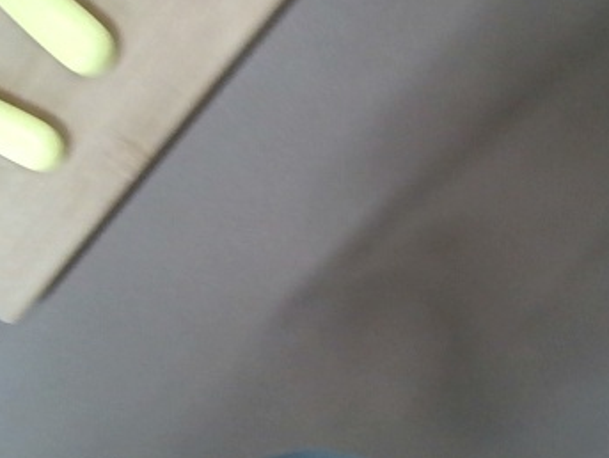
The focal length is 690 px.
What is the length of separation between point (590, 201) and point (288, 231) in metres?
0.13

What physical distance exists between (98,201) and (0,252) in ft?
0.18

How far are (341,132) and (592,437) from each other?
7.37 inches

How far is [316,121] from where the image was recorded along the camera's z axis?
0.902 ft

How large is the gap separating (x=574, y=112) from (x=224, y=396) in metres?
0.21

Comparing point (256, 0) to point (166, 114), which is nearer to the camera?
point (256, 0)

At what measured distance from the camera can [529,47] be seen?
0.25 m

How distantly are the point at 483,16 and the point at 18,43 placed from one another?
0.17 meters

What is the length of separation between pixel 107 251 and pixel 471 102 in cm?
17.3

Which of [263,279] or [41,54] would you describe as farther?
[263,279]

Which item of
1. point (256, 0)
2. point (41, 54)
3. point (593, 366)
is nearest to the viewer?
point (256, 0)

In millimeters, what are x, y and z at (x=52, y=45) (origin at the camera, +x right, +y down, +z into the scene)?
(-92, -68, 262)

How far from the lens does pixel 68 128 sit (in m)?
0.28

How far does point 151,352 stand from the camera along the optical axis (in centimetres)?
33.6

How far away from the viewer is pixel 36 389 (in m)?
0.36

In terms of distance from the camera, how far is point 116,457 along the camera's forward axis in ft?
1.21

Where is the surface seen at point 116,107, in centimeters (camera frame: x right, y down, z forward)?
(-7.2, -4.7, 27.5)

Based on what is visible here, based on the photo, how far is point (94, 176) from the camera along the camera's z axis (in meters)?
0.29

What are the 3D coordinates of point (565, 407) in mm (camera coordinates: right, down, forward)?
(121, 83, 309)

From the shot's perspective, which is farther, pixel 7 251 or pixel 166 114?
pixel 7 251

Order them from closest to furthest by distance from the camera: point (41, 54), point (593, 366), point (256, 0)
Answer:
point (256, 0)
point (41, 54)
point (593, 366)

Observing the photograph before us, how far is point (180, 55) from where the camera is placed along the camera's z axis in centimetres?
26.2

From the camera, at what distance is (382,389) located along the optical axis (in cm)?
32.2
